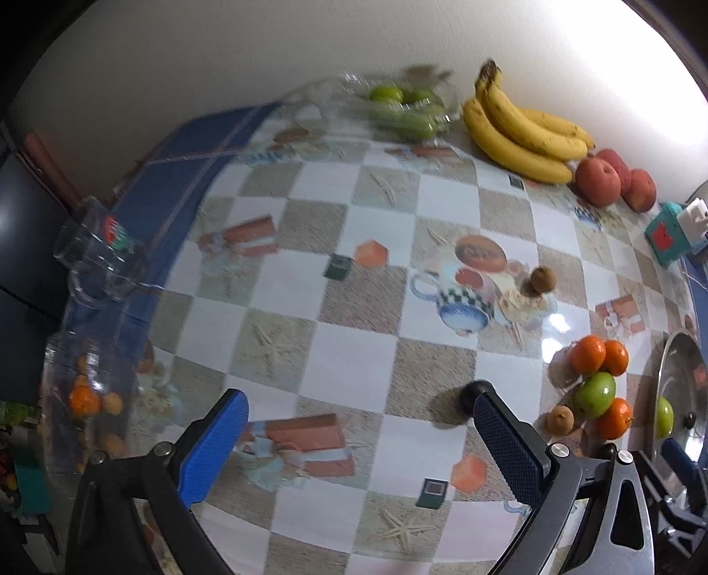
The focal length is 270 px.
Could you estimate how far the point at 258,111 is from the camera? It's 14.4 in away.
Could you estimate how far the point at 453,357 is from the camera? It's 8.1 in away.
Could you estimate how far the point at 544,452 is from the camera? It's 2.4 in away.
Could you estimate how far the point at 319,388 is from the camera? It's 7.9 in away.
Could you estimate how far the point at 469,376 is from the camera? It's 7.8 in away.
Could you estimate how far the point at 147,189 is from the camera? It's 12.5 in away.
